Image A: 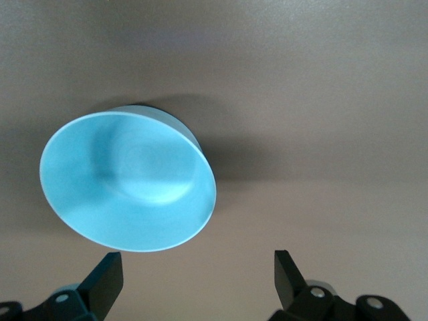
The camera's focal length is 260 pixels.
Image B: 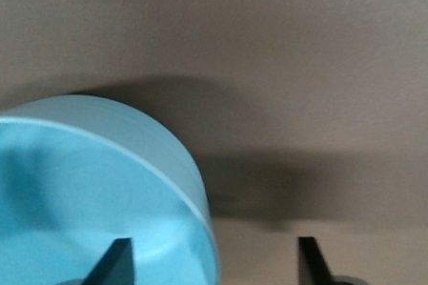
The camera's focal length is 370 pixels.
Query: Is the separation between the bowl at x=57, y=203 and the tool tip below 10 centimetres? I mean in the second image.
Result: Yes
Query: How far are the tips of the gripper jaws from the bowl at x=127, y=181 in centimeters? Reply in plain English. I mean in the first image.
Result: 10.4 centimetres away.
